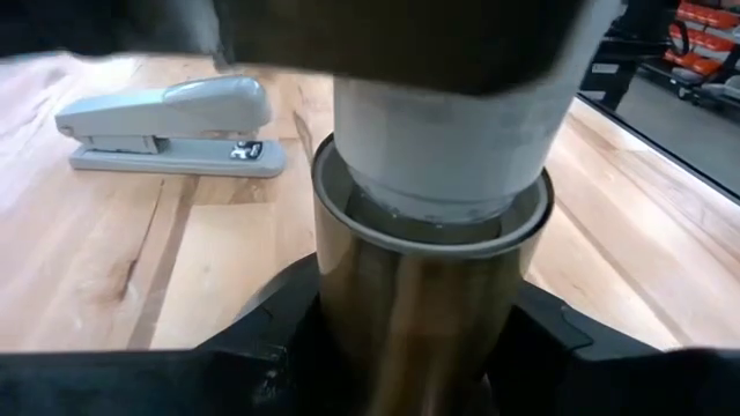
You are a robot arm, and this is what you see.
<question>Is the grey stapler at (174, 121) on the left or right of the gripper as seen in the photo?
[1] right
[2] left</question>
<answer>[2]</answer>
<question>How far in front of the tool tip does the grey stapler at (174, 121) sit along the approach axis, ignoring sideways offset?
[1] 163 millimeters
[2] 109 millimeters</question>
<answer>[2]</answer>
